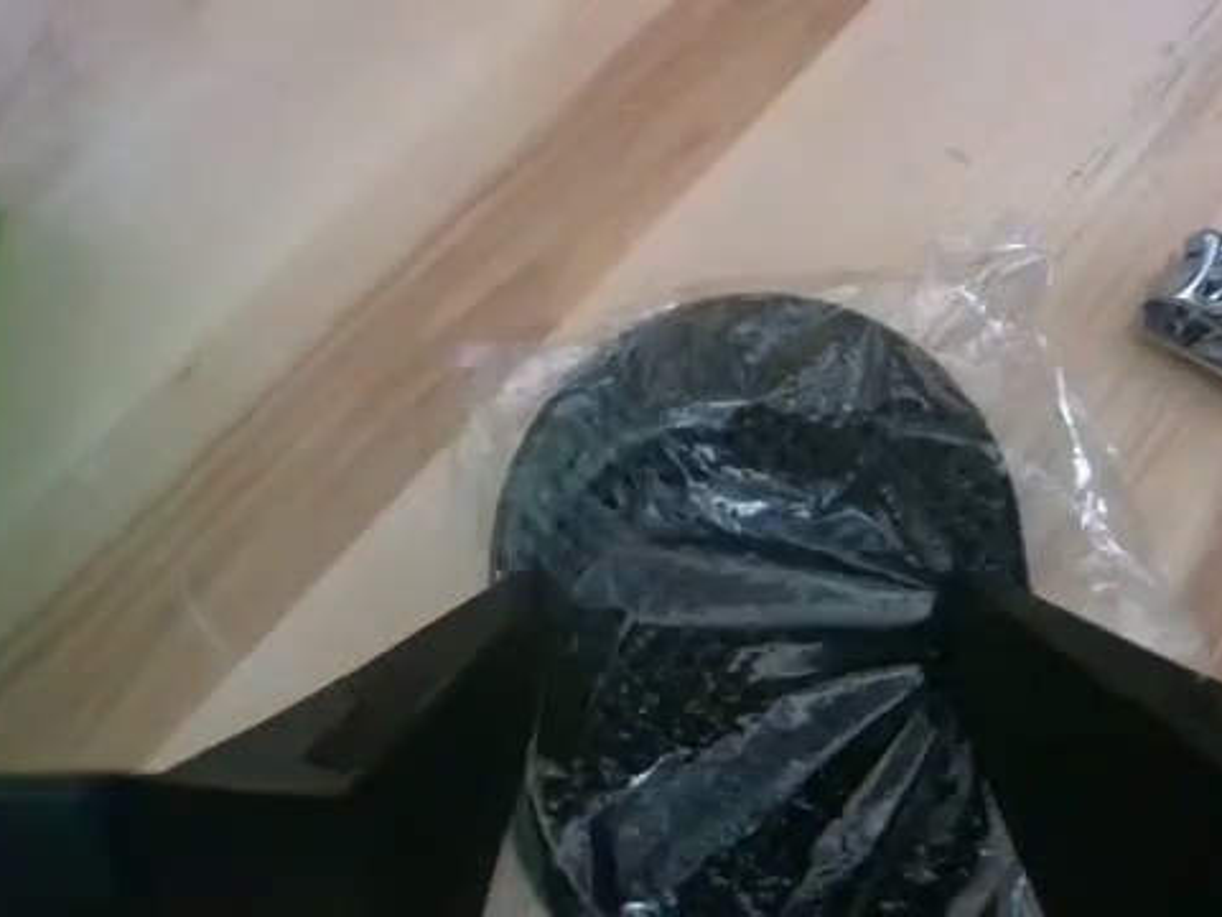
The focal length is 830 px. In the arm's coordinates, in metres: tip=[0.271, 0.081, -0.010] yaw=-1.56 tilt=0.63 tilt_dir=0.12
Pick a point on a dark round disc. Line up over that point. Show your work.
Dark round disc: pixel (757, 520)
Where the gripper would land: (761, 611)
Gap right in the picture ≈ -0.001 m
Gap up in the picture ≈ 0.010 m
Picture right, in the arm's axes = (cos(yaw), sin(yaw)) = (cos(-1.56), sin(-1.56)) = (0.011, -1.000)
Picture up, in the arm's axes = (-sin(yaw), cos(yaw)) = (1.000, 0.011)
Move = gap right × picture right + gap up × picture up = -0.001 × (0.011, -1.000) + 0.010 × (1.000, 0.011) = (0.010, 0.001) m
New position = tip + move = (0.271, 0.081) + (0.010, 0.001) = (0.281, 0.082) m
Distance to move = √(0.010² + 0.001²) = 0.010 m
Lined up before the move (within 0.02 m)? 0.010 < 0.02, so yes
